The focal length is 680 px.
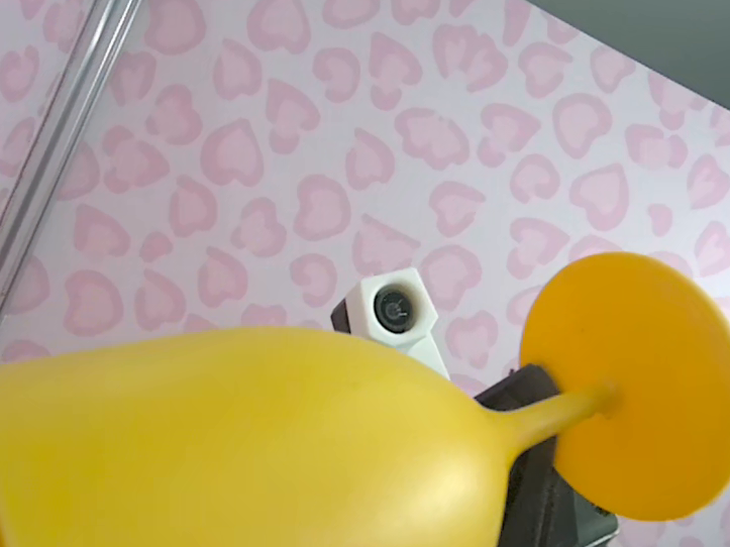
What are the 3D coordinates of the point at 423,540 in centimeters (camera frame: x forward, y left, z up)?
(10.8, -1.0, -4.2)

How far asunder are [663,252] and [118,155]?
64.9 centimetres

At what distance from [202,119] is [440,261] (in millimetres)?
315

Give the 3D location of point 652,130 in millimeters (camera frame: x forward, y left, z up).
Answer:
(835, -345, 155)

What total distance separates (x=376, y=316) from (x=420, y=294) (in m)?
0.023

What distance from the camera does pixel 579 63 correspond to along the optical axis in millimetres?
837

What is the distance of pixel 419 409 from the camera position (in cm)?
12.3

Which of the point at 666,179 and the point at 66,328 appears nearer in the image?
the point at 66,328

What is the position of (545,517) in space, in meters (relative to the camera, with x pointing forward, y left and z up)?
(0.235, -0.065, -0.083)

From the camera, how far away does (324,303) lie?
79.8 cm

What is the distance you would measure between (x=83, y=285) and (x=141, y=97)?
211 millimetres

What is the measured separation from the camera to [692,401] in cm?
18.5

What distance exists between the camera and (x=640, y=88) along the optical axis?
83.8 cm

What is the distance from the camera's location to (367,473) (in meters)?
0.107

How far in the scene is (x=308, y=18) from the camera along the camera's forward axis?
82.1 centimetres

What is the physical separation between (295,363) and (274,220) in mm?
697

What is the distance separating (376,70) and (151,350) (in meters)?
0.749

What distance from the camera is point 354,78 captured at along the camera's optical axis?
82.0cm

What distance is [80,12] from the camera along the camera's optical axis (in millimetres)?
760
